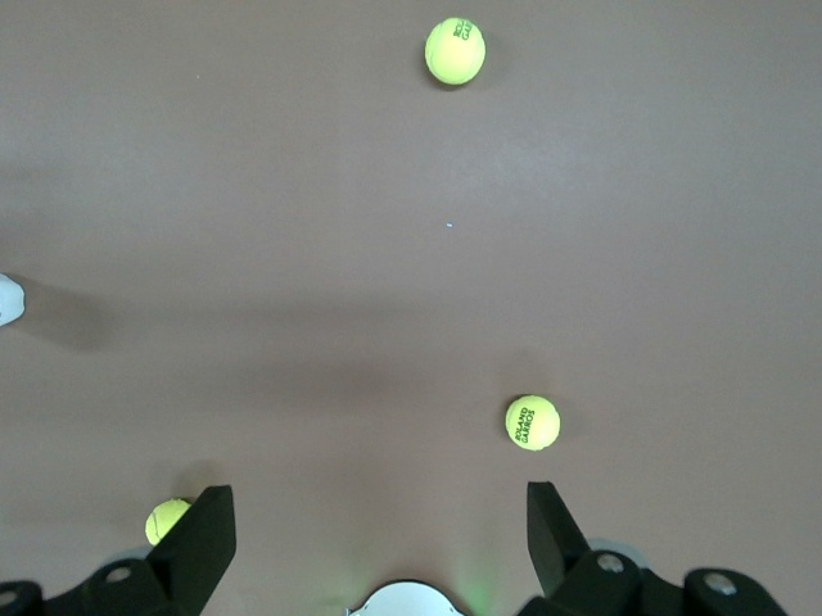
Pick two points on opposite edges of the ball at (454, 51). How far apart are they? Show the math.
Real size ≈ 6.6 cm
Endpoints: (425, 51), (484, 51)
Size in pixels = 484 − 425 = 59 px
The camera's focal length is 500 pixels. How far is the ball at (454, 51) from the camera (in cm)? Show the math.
Depth = focal length × real size / size in pixels = 500 × 6.6 / 59 = 55.9 cm
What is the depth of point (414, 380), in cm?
67.4
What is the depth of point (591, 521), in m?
0.70
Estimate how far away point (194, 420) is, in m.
0.70
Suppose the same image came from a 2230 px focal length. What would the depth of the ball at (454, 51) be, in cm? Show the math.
Depth = focal length × real size / size in pixels = 2230 × 6.6 / 59 = 249.5 cm
